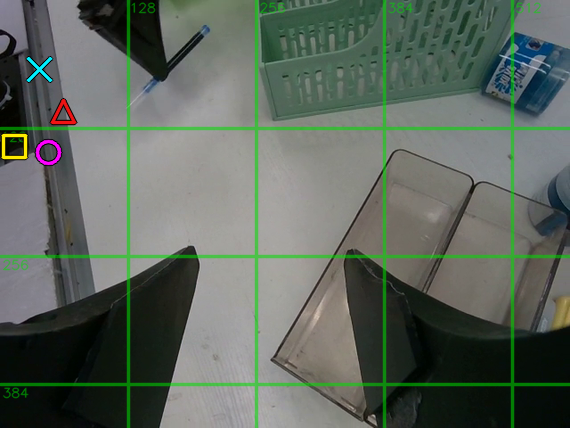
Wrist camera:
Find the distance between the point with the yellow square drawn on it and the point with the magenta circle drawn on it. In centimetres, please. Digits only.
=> 4.9
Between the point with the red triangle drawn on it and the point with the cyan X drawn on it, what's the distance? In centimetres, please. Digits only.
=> 12.5
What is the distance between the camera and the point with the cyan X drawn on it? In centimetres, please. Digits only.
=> 57.4
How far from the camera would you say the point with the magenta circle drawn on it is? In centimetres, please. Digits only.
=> 49.3
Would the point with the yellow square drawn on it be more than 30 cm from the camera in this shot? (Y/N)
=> Y
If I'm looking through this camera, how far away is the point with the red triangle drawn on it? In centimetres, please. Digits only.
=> 52.1
